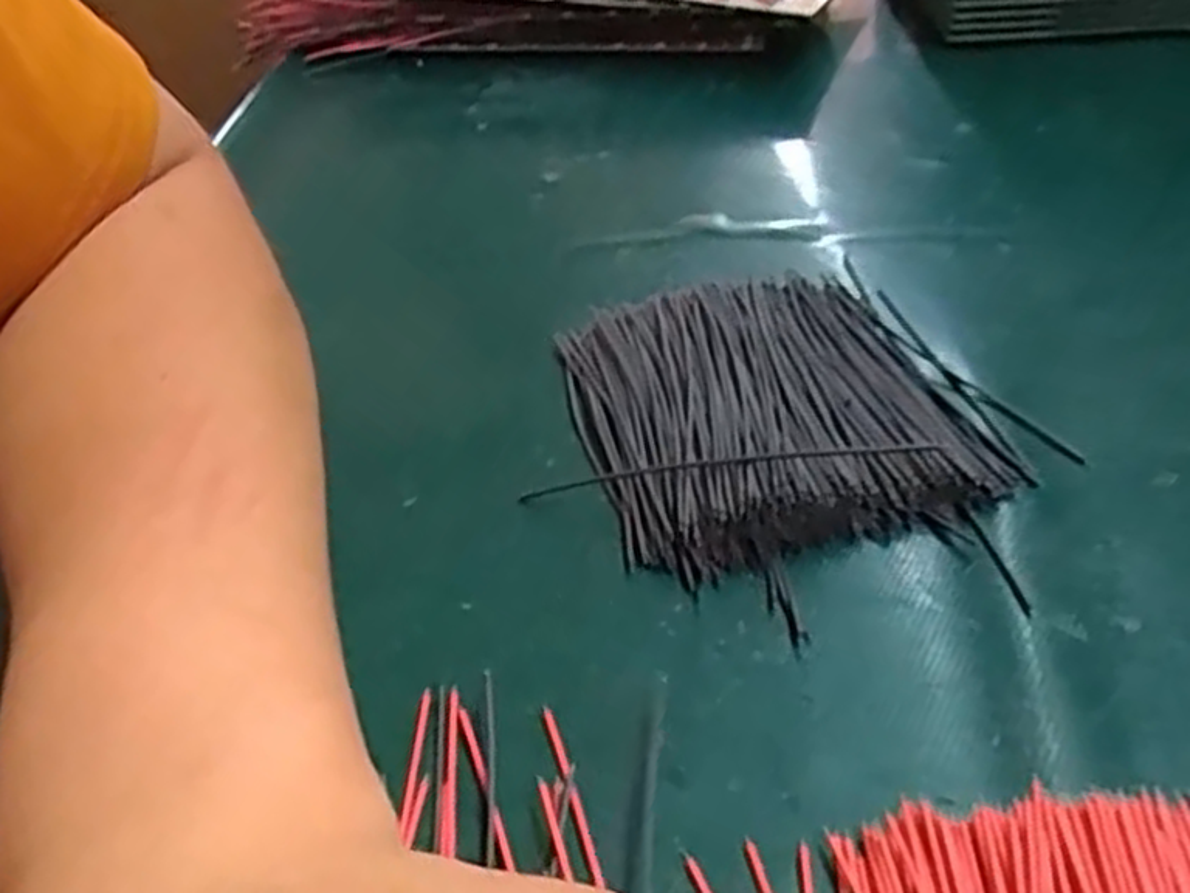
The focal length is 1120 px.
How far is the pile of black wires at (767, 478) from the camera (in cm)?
32.6
